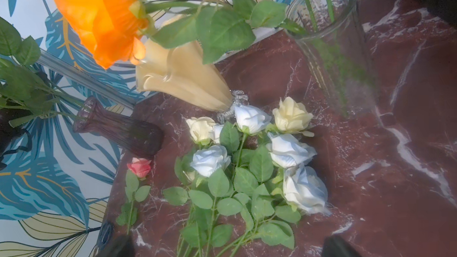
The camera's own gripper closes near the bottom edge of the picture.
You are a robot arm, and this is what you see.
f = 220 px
Q: In gripper-forward terms, how far away is the orange tulip bud seen at column 95, row 2 from the tips? Answer in a sentence.
A: For the fingertips to be even with the orange tulip bud seen at column 95, row 2, the arm must advance 0.109 meters.
Q: Horizontally speaking, is the orange tulip bud seen at column 95, row 2 right of the tool tip?
A: No
Q: Looking through the gripper camera, what's the vertical distance between the gripper's aim line and the orange tulip bud seen at column 95, row 2? Answer in a sentence.
A: In gripper coordinates, the vertical delta from the gripper's pointing axis to the orange tulip bud seen at column 95, row 2 is 0.088 meters up.
